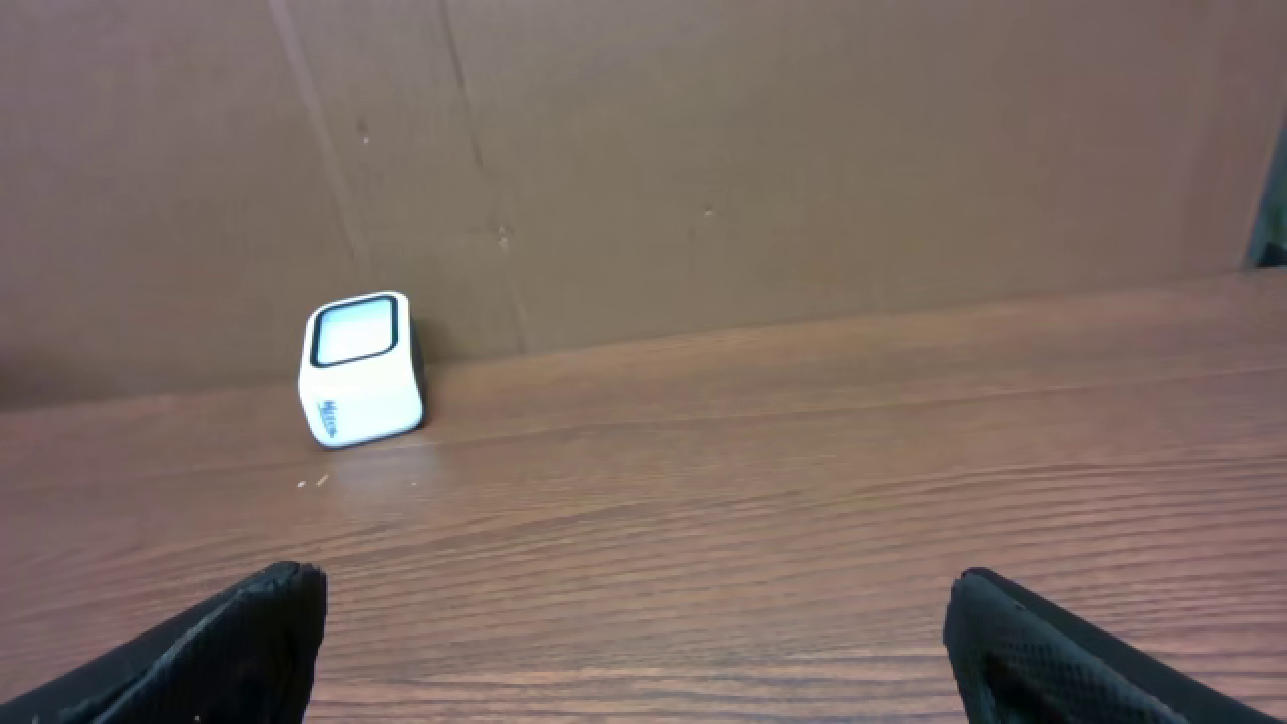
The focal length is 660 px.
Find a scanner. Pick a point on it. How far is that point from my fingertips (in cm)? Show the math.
Where the fingertips would meet: at (636, 599), depth ≈ 9.5 cm
Scanner: at (360, 371), depth ≈ 51.6 cm
Ahead = object depth - fingertip depth = 51.6 - 9.5 = 42.1 cm
Right of the fingertips ≈ -21.9 cm
Down from the fingertips ≈ -2.6 cm
Distance = √(ahead² + right² + down²) = √(42.1² + (-21.9)² + (-2.6)²) = 47.5 cm
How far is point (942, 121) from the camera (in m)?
0.542
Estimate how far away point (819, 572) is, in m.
0.338
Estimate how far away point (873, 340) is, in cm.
56.6
